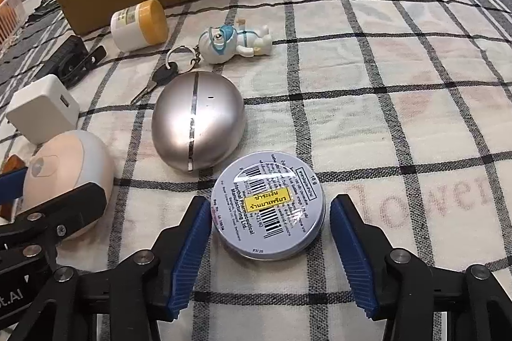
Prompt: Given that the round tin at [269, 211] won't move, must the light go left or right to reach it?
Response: right

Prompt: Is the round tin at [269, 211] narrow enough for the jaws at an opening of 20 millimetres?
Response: No.

